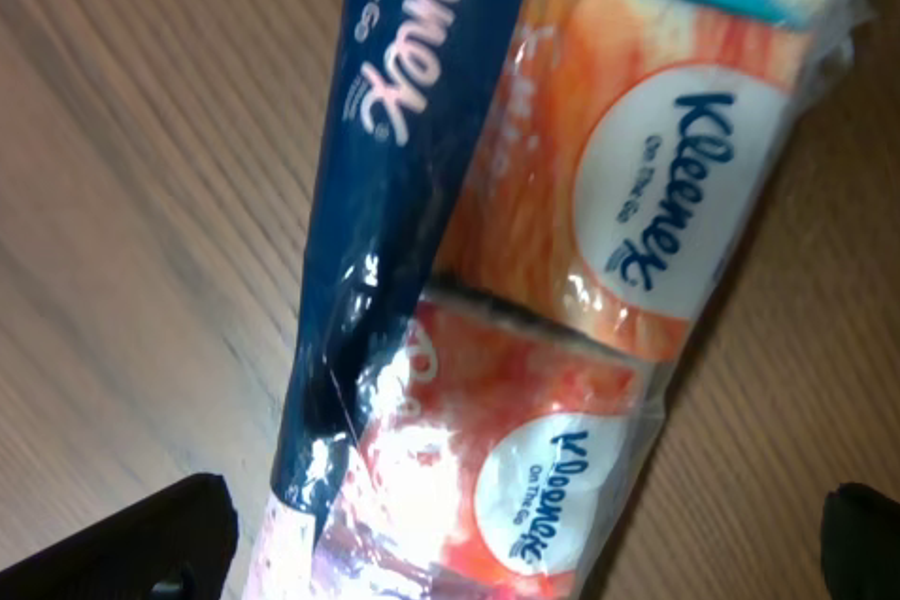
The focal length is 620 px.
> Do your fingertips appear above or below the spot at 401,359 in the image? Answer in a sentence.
In the image, the fingertips are below the spot at 401,359.
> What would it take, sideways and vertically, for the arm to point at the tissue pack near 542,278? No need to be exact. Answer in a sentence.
I'd say 0.00 m right and 0.03 m up.
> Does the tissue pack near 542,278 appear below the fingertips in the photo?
No.
